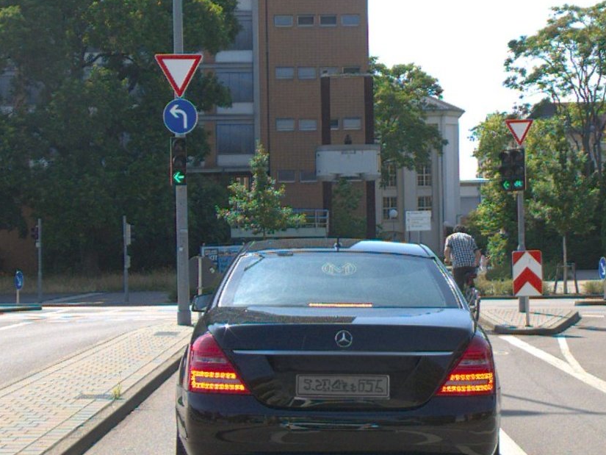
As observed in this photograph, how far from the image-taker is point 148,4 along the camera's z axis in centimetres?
5960

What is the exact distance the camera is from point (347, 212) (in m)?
70.6

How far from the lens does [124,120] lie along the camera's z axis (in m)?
61.3

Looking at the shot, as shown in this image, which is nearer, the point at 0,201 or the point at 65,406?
the point at 65,406

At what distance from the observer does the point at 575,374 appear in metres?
14.0

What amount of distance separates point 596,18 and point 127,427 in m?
71.8

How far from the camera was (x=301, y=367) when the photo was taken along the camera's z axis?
5.95 m

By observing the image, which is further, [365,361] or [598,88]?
[598,88]

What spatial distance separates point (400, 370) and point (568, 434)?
13.5ft

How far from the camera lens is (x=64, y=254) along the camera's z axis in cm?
7055

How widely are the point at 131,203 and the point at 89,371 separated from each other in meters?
47.9

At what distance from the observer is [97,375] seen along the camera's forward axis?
1266cm

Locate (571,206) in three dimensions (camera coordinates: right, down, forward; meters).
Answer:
(10.38, -0.76, 45.56)

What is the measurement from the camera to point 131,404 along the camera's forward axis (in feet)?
35.0

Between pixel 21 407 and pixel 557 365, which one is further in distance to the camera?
pixel 557 365

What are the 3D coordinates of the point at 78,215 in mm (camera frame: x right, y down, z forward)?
(-10966, -589, 58219)

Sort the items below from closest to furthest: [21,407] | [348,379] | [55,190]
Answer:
1. [348,379]
2. [21,407]
3. [55,190]

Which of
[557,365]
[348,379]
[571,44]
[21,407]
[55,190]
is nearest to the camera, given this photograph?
[348,379]

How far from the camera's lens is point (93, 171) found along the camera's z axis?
2352 inches

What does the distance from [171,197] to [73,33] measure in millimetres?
9280

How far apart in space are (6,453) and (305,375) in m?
2.84

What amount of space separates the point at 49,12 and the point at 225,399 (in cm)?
5478

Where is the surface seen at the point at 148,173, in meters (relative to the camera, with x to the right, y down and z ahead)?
(-7.75, -2.60, 59.66)
